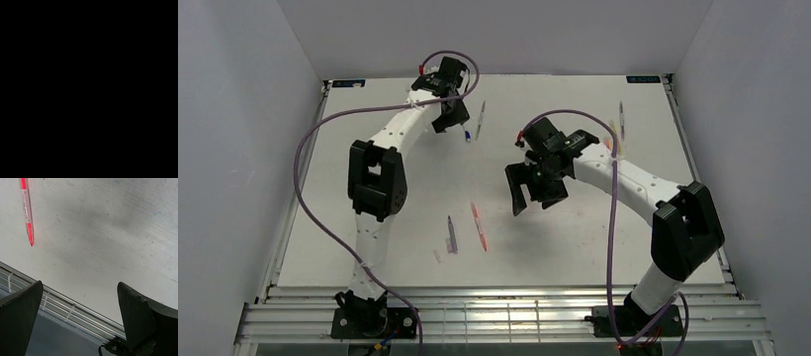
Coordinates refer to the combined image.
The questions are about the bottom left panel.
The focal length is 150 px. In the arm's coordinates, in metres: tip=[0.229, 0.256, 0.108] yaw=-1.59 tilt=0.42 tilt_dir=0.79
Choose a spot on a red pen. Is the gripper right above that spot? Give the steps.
Red pen: at (26, 208)
Spot straight below the gripper: (101, 246)
Gap right in the image ≈ -0.115 m
Gap up in the image ≈ 0.052 m
Image right, in the arm's axes = (cos(yaw), sin(yaw)) = (cos(-1.59), sin(-1.59)) = (-0.019, -1.000)
Image up, in the arm's axes = (-sin(yaw), cos(yaw)) = (1.000, -0.019)
Move = gap right × image right + gap up × image up = -0.115 × (-0.019, -1.000) + 0.052 × (1.000, -0.019) = (0.054, 0.114) m
New position = tip + move = (0.229, 0.256) + (0.054, 0.114) = (0.283, 0.370) m
Distance to move = √(0.054² + 0.114²) = 0.126 m
Lined up (within 0.02 m)? 0.126 ≥ 0.02, so no
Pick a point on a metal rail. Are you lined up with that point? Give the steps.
Metal rail: at (60, 306)
Spot straight below the gripper: (101, 246)
Gap right in the image ≈ -0.093 m
Gap up in the image ≈ -0.177 m
Image right, in the arm's axes = (cos(yaw), sin(yaw)) = (cos(-1.59), sin(-1.59)) = (-0.019, -1.000)
Image up, in the arm's axes = (-sin(yaw), cos(yaw)) = (1.000, -0.019)
Move = gap right × image right + gap up × image up = -0.093 × (-0.019, -1.000) + (-0.177) × (1.000, -0.019) = (-0.175, 0.096) m
New position = tip + move = (0.229, 0.256) + (-0.175, 0.096) = (0.054, 0.352) m
Distance to move = √((-0.175)² + 0.096²) = 0.200 m
Lined up (within 0.02 m)? 0.200 ≥ 0.02, so no
